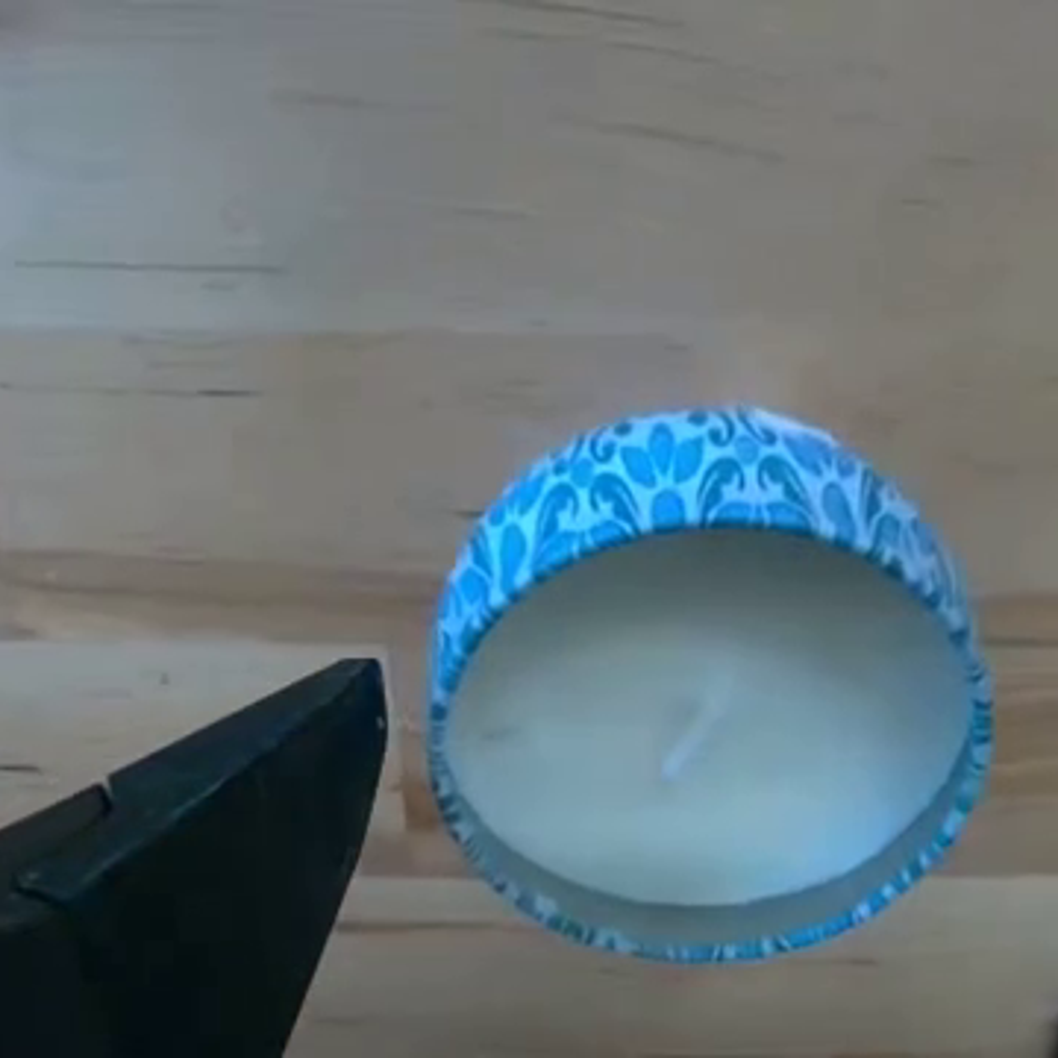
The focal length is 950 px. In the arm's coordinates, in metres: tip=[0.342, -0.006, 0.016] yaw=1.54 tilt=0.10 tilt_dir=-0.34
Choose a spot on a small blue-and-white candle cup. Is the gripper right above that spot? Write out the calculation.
Small blue-and-white candle cup: pixel (712, 677)
Going straight down, the gripper lands at: (753, 690)
Gap right in the image ≈ -0.005 m
Gap up in the image ≈ 0.003 m
Image right, in the arm's axes = (cos(yaw), sin(yaw)) = (cos(1.54), sin(1.54)) = (0.031, 1.000)
Image up, in the arm's axes = (-sin(yaw), cos(yaw)) = (-1.000, 0.031)
Move = gap right * image right + gap up * image up = -0.005 * (0.031, 1.000) + 0.003 * (-1.000, 0.031) = (-0.003, -0.005) m
New position = tip + move = (0.342, -0.006) + (-0.003, -0.005) = (0.339, -0.011) m
Distance to move = sqrt((-0.003)^2 + (-0.005)^2) = 0.006 m
Lined up (within 0.02 m)? 0.006 < 0.02, so yes
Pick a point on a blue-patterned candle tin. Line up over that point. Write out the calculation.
Blue-patterned candle tin: pixel (706, 468)
Going straight down, the gripper lands at: (753, 690)
Gap right in the image ≈ -0.006 m
Gap up in the image ≈ 0.028 m
Image right, in the arm's axes = (cos(yaw), sin(yaw)) = (cos(1.54), sin(1.54)) = (0.031, 1.000)
Image up, in the arm's axes = (-sin(yaw), cos(yaw)) = (-1.000, 0.031)
Move = gap right * image right + gap up * image up = -0.006 * (0.031, 1.000) + 0.028 * (-1.000, 0.031) = (-0.028, -0.005) m
New position = tip + move = (0.342, -0.006) + (-0.028, -0.005) = (0.314, -0.011) m
Distance to move = sqrt((-0.028)^2 + (-0.005)^2) = 0.028 m
Lined up before moving (within 0.02 m)? 0.028 >= 0.02, so no
